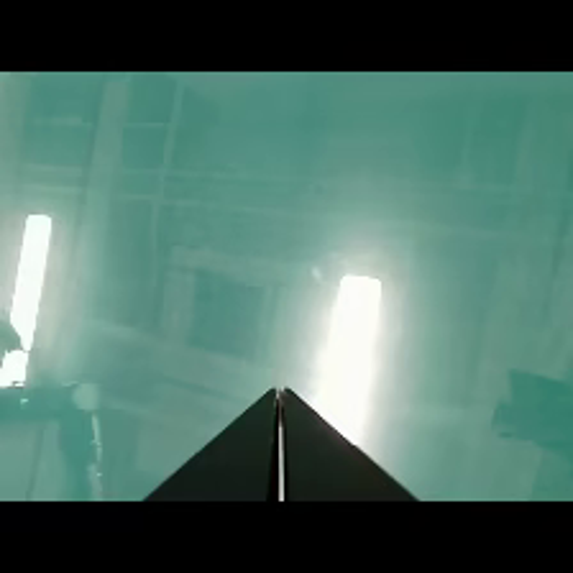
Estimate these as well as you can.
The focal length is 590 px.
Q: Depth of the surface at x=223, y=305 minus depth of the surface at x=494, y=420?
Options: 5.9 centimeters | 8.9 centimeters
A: 8.9 centimeters
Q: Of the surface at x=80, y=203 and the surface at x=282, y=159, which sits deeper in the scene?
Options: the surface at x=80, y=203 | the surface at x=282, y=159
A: the surface at x=80, y=203
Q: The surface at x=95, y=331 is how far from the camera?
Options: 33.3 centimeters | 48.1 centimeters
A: 48.1 centimeters
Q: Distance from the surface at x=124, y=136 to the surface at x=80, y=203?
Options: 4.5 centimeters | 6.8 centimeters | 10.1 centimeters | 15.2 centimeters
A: 6.8 centimeters
